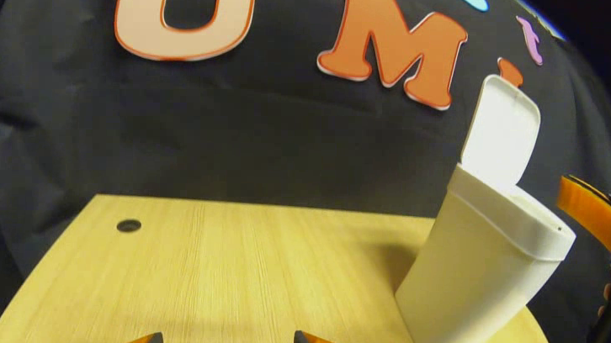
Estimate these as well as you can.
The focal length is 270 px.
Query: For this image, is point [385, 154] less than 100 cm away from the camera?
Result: yes
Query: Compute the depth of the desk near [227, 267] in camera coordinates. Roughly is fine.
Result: The desk near [227, 267] is at a depth of 36 cm.
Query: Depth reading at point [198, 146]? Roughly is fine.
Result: From the look of it, point [198, 146] is 47 cm from the camera.
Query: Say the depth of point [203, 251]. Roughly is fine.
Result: Point [203, 251] lies at roughly 38 cm from the camera.
